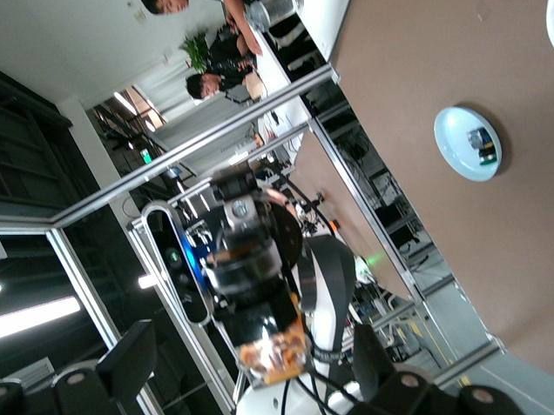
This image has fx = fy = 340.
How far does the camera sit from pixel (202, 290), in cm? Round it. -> Roughly 29 centimeters from the viewpoint.
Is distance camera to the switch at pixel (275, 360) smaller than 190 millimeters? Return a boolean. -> False
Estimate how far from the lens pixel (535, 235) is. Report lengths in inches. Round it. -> I'd say 29 inches.
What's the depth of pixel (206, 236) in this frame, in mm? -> It's roughly 299 millimeters from the lens.
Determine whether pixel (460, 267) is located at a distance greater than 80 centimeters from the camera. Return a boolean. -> True
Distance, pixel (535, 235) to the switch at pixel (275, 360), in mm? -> roughly 746 millimeters
